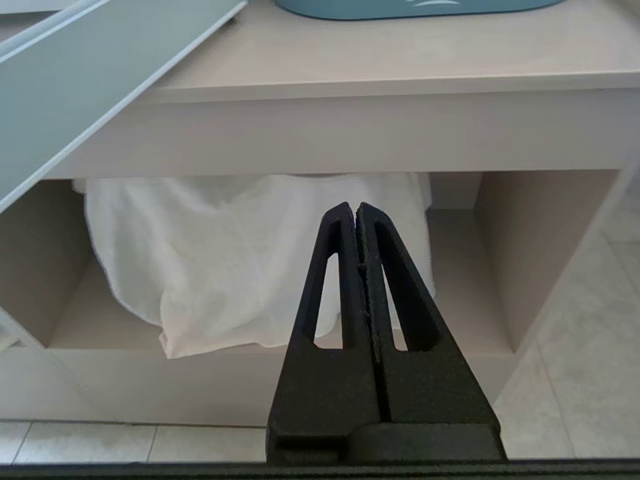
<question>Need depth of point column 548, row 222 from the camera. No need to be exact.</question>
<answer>583 mm</answer>
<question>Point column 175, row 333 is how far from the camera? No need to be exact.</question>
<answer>722 mm</answer>
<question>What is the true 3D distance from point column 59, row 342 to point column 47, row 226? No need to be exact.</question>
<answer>211 mm</answer>
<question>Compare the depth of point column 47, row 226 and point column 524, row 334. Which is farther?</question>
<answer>point column 47, row 226</answer>
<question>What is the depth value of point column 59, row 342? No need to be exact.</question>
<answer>773 mm</answer>
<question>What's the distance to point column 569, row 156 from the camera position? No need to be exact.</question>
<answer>407 mm</answer>
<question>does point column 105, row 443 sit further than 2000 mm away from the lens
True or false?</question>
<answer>false</answer>
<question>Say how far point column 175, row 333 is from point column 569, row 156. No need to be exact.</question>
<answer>620 mm</answer>
